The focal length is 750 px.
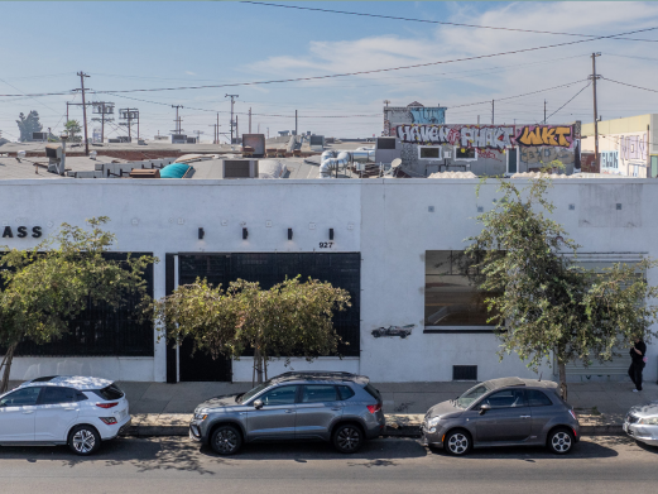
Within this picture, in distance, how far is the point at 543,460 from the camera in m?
13.3

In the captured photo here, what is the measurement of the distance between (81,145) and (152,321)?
47629 mm

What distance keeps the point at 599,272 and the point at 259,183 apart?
335 inches

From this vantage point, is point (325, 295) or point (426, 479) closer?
point (426, 479)

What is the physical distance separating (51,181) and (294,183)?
19.8 ft

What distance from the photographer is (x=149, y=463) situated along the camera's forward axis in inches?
530

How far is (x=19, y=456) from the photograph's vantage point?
13.9 meters

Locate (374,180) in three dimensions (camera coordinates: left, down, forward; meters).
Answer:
(-1.14, -1.67, 18.66)

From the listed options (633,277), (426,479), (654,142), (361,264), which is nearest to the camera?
(426,479)

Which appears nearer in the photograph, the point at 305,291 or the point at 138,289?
the point at 305,291

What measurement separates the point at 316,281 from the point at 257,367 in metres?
2.32

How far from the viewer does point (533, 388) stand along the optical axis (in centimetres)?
1364

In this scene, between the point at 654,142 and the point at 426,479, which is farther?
the point at 654,142

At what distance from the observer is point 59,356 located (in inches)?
759

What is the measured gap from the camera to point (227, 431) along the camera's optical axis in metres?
13.9

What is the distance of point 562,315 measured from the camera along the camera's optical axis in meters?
14.7

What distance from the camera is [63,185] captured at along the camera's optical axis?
18.9 meters

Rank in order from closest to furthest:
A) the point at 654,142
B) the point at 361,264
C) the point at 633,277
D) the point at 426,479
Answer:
the point at 426,479 < the point at 633,277 < the point at 361,264 < the point at 654,142

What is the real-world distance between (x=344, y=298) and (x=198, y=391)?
4.82m

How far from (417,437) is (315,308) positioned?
10.8 ft

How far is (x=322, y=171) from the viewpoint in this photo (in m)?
24.5

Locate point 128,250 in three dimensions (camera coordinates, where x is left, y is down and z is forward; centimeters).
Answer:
(505, 10, 1904)

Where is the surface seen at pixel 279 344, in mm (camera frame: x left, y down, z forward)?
(1022, 2024, 15648)
